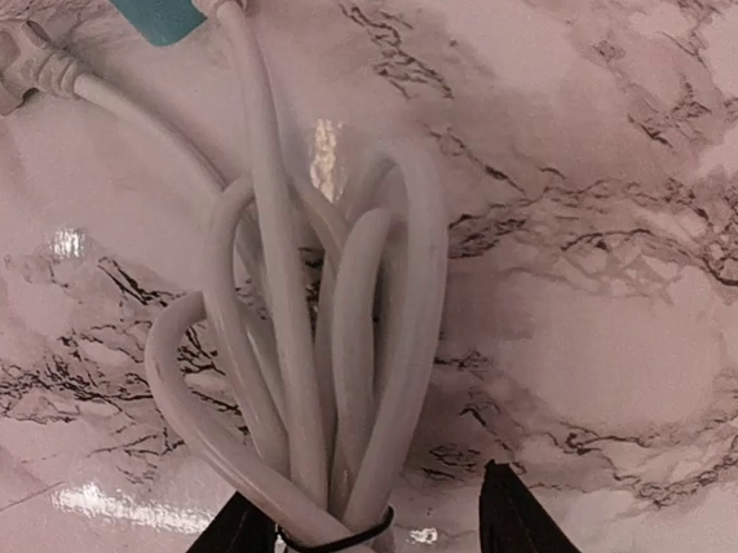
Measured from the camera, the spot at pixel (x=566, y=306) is 11.3 cm away.
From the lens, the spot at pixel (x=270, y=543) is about 8.8 cm away.
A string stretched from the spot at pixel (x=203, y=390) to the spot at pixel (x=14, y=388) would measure 7.8 cm.
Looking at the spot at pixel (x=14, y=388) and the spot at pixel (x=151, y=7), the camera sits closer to the spot at pixel (x=151, y=7).
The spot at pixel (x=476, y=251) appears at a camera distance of 11.4 cm.
